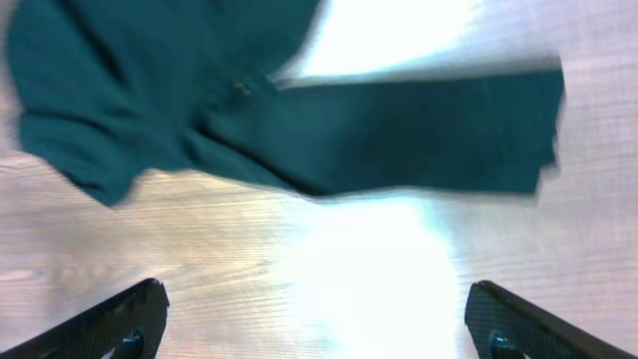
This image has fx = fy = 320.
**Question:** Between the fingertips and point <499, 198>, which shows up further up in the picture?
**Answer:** Point <499, 198>.

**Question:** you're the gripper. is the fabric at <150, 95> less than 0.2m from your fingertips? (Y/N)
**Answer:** N.

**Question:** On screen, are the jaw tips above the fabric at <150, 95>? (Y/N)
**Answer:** N.

